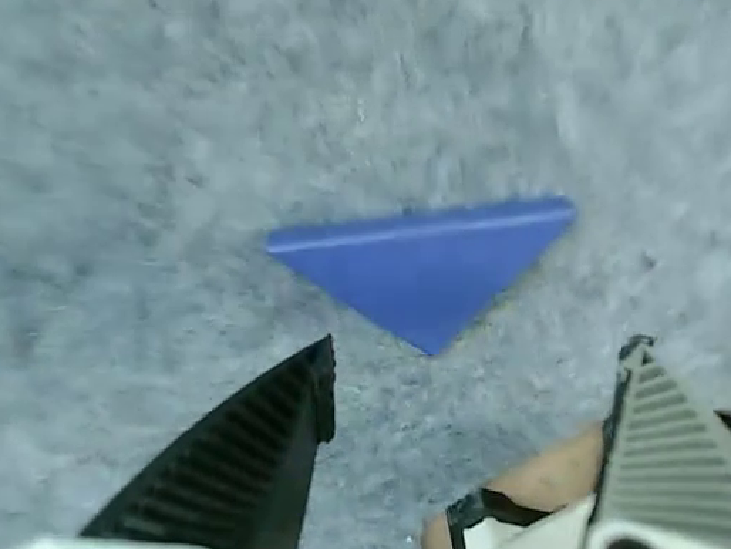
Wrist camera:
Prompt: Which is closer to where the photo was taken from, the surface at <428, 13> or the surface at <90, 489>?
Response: The surface at <428, 13>

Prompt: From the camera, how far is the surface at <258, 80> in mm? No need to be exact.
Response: Around 131 mm

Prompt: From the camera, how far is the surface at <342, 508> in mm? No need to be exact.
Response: Around 190 mm

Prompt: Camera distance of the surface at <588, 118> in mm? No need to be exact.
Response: Around 134 mm

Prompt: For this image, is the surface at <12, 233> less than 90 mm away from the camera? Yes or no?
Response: No

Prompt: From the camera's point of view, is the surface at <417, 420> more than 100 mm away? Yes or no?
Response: Yes

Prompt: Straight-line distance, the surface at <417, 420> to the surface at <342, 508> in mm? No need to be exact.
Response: Around 40 mm

